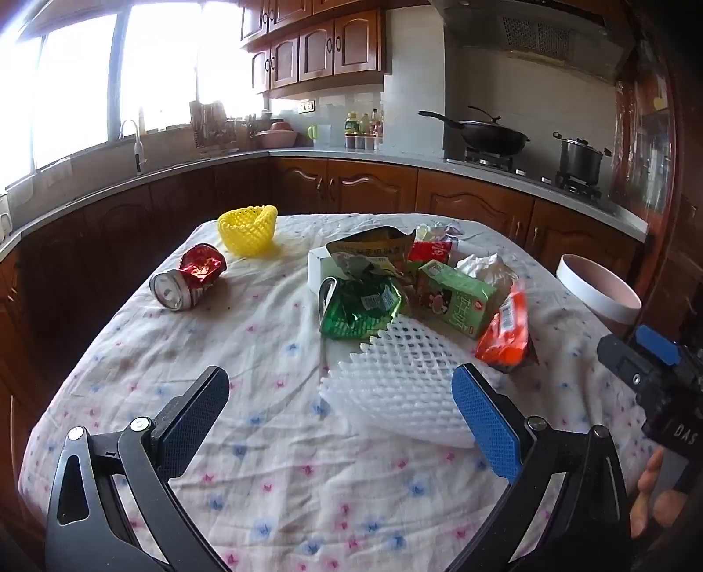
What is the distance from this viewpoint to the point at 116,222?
81.9cm

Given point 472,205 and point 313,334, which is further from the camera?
point 472,205

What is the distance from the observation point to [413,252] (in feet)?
0.950

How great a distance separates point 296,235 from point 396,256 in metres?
0.250

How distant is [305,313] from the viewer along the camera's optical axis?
26.2 centimetres

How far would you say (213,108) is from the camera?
121.1 cm

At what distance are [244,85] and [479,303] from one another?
7.194 ft

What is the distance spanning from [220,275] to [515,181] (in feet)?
2.753

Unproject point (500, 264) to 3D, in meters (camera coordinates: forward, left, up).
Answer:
(0.233, -0.159, 0.025)

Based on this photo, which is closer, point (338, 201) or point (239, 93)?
point (338, 201)

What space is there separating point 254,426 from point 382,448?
0.273 ft

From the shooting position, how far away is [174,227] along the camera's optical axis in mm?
1046

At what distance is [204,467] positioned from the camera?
0.407ft

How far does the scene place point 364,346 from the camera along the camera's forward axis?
0.623ft

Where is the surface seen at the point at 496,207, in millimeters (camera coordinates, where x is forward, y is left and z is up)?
(744, -511, 267)

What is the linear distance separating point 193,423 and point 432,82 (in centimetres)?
132.6

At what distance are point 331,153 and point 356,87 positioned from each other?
710 millimetres

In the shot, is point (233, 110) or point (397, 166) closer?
point (397, 166)

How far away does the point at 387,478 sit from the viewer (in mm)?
126

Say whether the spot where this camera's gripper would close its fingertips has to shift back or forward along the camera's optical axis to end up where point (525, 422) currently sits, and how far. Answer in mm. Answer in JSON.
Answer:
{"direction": "back", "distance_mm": 67}

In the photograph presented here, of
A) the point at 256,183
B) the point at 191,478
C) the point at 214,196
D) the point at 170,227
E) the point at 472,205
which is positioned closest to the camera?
the point at 191,478

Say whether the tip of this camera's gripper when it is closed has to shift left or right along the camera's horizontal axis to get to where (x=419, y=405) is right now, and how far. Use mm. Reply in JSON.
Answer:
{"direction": "right", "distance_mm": 49}

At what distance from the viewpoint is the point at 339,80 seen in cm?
121.1

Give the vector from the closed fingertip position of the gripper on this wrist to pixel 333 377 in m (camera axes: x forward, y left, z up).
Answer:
(0.038, 0.004, -0.022)

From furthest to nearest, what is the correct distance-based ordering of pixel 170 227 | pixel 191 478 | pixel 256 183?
pixel 256 183, pixel 170 227, pixel 191 478

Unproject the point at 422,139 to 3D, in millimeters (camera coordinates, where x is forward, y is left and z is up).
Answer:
(1038, -370, 673)

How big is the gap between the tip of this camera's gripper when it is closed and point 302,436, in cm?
6.6
